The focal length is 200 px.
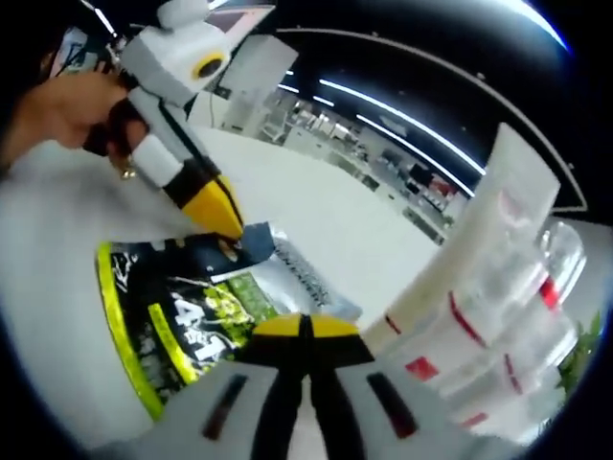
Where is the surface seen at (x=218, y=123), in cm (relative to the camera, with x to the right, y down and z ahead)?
(-84.7, -101.8, 164.3)

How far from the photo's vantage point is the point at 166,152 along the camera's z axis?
0.10 metres

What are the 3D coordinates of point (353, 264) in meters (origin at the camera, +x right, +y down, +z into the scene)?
(0.075, 0.059, 0.307)

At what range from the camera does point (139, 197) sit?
0.536 ft

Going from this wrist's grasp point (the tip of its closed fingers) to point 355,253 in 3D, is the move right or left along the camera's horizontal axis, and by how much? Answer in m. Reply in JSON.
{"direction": "right", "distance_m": 0.076}

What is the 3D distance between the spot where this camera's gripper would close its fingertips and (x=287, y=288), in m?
0.06

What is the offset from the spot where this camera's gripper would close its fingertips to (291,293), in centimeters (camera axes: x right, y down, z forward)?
(-2.5, 0.6, 5.3)

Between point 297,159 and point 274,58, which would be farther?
point 274,58

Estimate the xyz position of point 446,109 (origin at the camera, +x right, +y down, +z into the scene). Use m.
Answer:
(2.462, -2.061, 2.418)

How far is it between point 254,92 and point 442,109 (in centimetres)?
378.6

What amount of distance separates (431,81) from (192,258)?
375.1cm

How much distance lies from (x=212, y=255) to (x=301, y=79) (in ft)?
19.01

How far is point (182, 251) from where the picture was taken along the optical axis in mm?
146

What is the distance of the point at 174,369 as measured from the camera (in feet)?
0.25

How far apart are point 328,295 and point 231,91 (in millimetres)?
4573

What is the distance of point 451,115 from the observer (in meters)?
2.44

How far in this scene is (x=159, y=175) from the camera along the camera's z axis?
0.327 ft

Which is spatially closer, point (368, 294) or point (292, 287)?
point (292, 287)

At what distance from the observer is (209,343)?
0.342 ft

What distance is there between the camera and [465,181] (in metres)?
3.30

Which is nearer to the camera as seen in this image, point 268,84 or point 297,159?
point 297,159

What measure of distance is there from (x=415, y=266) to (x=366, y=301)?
31.6 cm

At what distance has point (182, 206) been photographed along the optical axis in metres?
0.12

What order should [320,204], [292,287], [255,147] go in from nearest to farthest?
[292,287] → [320,204] → [255,147]

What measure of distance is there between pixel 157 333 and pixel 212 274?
2.80 inches

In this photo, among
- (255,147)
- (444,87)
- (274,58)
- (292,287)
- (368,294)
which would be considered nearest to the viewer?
(292,287)

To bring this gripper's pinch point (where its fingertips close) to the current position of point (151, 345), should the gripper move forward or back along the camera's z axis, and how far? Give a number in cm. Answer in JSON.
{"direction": "back", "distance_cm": 4.9}
